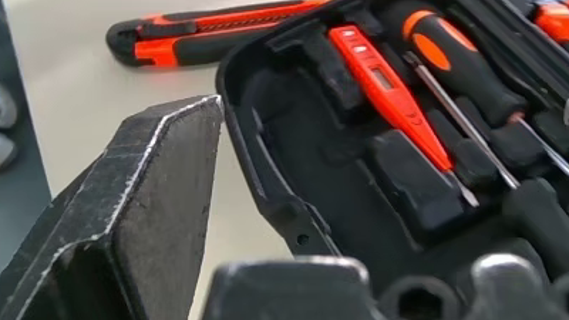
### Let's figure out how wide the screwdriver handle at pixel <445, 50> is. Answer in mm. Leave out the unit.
24

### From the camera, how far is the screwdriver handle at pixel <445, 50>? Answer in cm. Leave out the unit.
26.9

